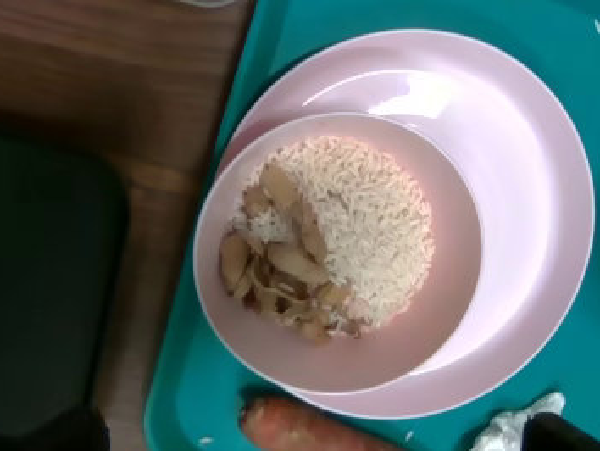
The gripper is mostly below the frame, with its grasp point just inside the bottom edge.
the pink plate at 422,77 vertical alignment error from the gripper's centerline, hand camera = up by 3 centimetres
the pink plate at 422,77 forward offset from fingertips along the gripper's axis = 19 centimetres
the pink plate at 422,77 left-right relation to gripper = right
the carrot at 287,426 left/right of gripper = left
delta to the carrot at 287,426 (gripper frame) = left by 1 centimetre, down by 13 centimetres, forward by 13 centimetres
